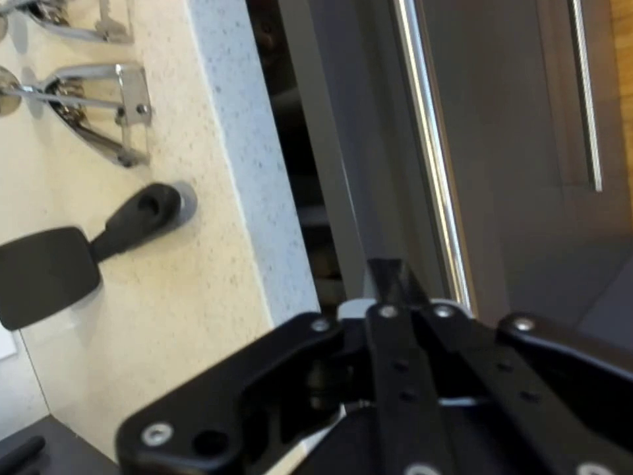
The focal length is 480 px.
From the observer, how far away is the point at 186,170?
0.267m

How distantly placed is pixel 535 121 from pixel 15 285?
57.6 centimetres

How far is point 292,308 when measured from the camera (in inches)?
10.56

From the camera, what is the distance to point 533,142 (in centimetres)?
57.9

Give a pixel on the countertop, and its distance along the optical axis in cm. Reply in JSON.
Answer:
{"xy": [213, 264], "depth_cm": 27.8}

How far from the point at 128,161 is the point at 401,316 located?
0.223 meters

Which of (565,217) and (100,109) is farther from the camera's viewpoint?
(565,217)

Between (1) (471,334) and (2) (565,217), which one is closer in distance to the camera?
(1) (471,334)

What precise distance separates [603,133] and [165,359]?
76.8 centimetres

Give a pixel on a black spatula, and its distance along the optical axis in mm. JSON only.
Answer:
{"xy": [41, 274], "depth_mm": 400}

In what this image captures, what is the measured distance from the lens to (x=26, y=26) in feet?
1.097

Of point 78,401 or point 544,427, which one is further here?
point 78,401

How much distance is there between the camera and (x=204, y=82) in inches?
9.24

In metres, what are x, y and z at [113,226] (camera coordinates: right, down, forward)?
(-0.137, -0.007, 0.321)

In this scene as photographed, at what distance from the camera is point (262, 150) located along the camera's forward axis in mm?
256

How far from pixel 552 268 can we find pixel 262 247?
49.1 cm

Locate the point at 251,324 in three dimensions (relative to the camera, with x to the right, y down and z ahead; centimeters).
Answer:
(-3.7, 4.9, 27.0)

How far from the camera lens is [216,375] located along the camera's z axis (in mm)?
100

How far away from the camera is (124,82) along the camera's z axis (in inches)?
10.31
